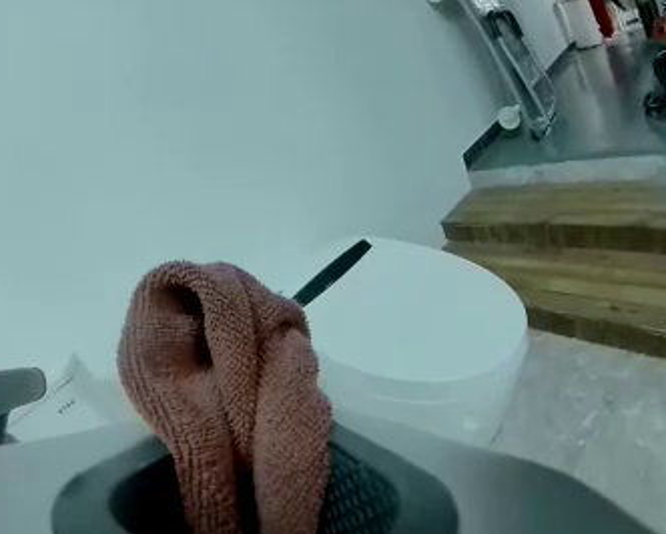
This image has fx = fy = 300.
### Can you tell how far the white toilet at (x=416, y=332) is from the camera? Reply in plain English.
The white toilet at (x=416, y=332) is at a depth of 22.5 inches.

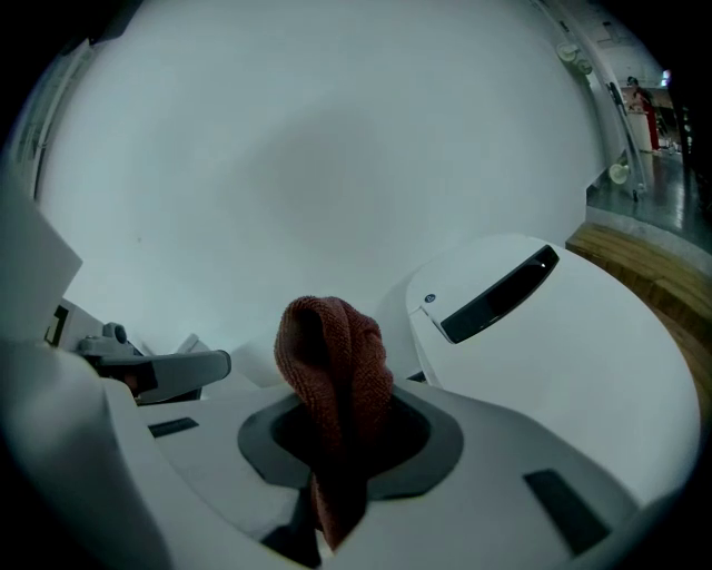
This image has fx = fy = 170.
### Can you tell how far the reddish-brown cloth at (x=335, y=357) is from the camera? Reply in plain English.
The reddish-brown cloth at (x=335, y=357) is at a depth of 3.0 inches.

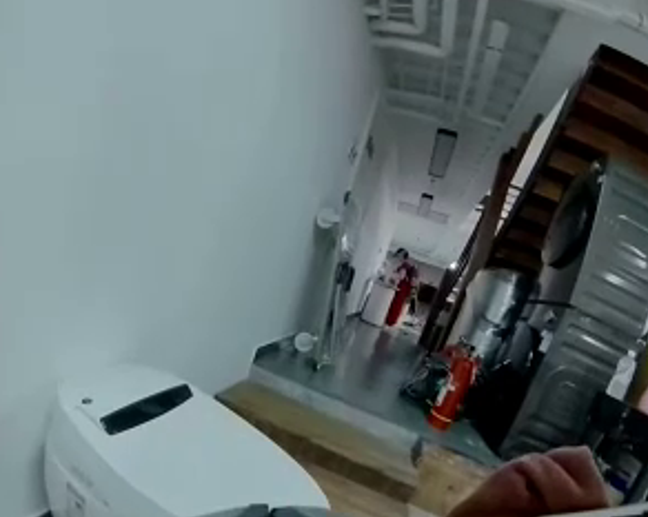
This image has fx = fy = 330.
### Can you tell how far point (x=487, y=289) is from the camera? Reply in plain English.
Point (x=487, y=289) is at a depth of 95.1 inches.

